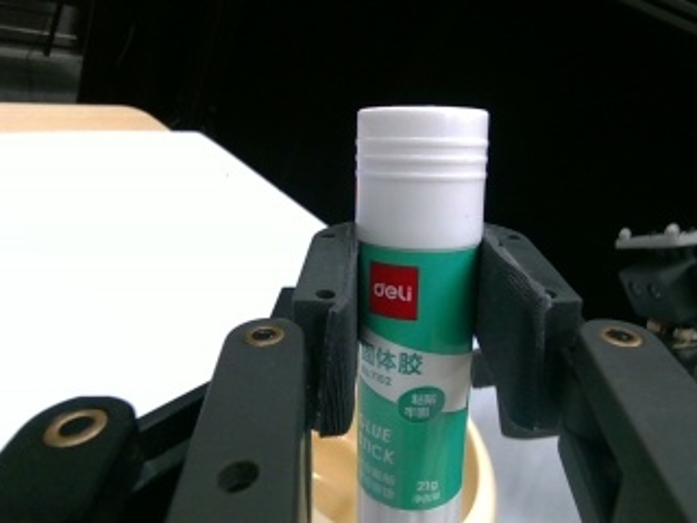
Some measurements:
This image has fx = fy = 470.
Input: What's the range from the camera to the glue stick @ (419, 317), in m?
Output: 0.083 metres
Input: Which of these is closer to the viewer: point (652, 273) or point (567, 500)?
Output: Point (652, 273)
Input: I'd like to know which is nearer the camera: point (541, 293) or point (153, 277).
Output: Point (541, 293)
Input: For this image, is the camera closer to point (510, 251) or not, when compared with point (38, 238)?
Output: Yes
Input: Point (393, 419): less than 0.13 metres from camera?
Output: Yes
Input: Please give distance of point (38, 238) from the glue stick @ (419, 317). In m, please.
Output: 0.309 metres
